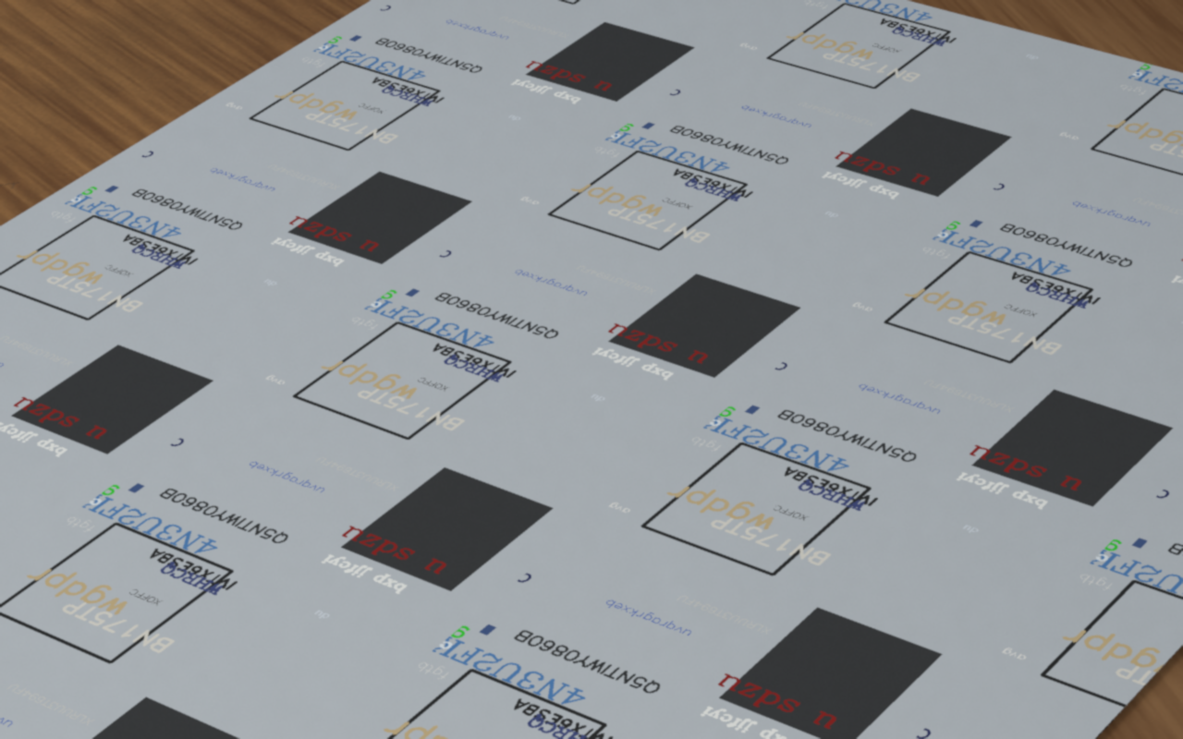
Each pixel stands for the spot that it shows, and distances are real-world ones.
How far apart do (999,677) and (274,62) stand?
0.210 meters

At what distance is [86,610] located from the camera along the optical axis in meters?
0.464

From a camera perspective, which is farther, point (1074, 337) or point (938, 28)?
point (938, 28)

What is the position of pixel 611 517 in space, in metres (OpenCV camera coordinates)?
(0.003, 0.020, 0.477)

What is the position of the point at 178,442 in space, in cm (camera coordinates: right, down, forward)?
(-5.9, 1.0, 49.8)

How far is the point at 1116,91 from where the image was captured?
0.574 meters

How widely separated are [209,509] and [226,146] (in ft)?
0.349

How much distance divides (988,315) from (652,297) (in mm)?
51

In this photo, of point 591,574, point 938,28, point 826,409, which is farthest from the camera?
point 938,28

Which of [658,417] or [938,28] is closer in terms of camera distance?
[658,417]

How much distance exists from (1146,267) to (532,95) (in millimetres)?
114

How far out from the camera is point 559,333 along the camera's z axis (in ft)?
1.701

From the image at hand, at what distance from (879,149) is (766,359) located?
0.066m

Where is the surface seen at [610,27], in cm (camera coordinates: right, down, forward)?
(0.3, -6.0, 60.3)

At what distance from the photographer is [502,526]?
0.476 m

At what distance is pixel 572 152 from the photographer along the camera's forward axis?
0.566 meters

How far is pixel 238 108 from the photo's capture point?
1.918ft

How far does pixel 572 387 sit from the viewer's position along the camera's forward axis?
505 millimetres

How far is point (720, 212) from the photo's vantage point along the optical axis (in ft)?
1.794

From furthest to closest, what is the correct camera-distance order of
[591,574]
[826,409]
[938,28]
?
1. [938,28]
2. [826,409]
3. [591,574]

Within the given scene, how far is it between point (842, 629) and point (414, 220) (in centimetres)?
12.8

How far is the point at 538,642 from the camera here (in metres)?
0.453
